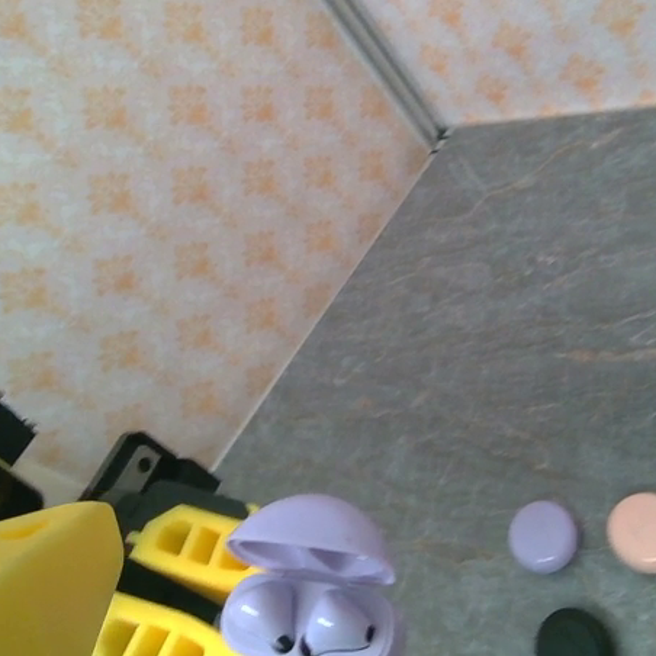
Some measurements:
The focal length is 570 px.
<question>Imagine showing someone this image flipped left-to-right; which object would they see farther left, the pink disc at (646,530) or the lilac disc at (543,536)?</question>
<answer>The pink disc.</answer>
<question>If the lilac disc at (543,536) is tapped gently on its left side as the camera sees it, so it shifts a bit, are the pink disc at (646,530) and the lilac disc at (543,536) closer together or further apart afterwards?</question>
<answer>Closer together.</answer>
